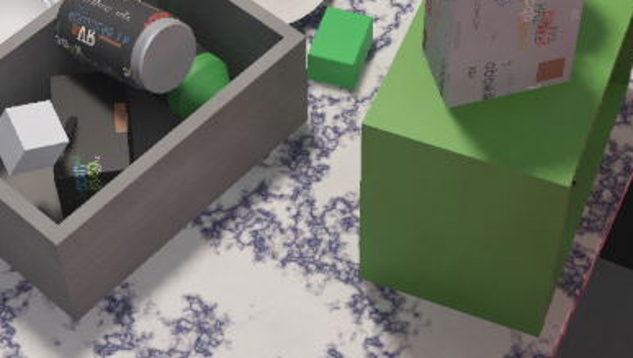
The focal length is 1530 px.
Does the box located at x=92, y=134 sit beyond the 2 metres mark from the camera? no
What's the distance to point x=66, y=226 from the camera position? ~1.25 metres
Identify whichever of point x=28, y=180 and point x=391, y=110 lies farther from the camera. point x=28, y=180
How much further away from here is point x=316, y=13 than the block located at x=30, y=138? ~0.25 metres
Looking at this photo, what's the depth of point x=130, y=92? ~1.48 metres
Depth to point x=303, y=342, please. ~1.32 metres
